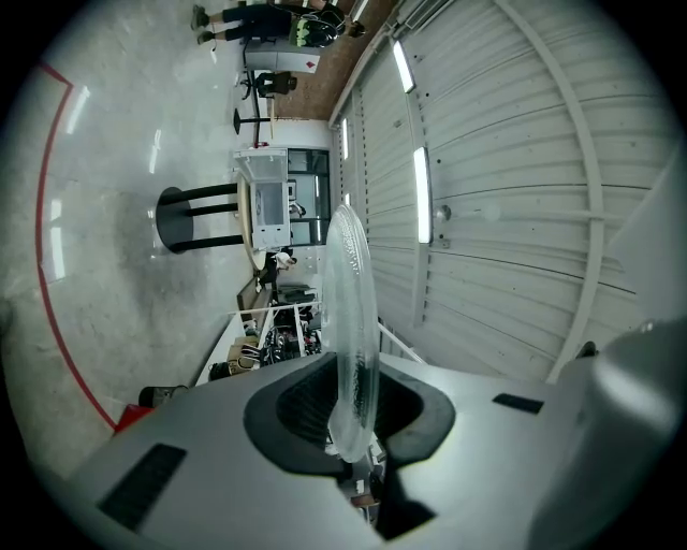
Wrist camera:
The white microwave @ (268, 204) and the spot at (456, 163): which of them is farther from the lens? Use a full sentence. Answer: Comparing the white microwave @ (268, 204) with the spot at (456, 163), the object at greater depth is the spot at (456, 163).
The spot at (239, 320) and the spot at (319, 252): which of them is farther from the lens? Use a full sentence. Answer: Comparing the spot at (239, 320) with the spot at (319, 252), the object at greater depth is the spot at (319, 252).
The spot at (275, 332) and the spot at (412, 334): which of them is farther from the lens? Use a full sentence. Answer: Comparing the spot at (275, 332) with the spot at (412, 334), the object at greater depth is the spot at (412, 334).
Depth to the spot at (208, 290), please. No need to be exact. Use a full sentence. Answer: In this image, the depth of the spot at (208, 290) is roughly 1.9 m.
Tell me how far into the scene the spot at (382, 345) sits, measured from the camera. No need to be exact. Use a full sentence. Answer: In camera coordinates, the spot at (382, 345) has a depth of 2.0 m.
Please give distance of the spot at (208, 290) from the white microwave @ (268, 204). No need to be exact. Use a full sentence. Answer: The distance from the spot at (208, 290) to the white microwave @ (268, 204) is 1.7 m.
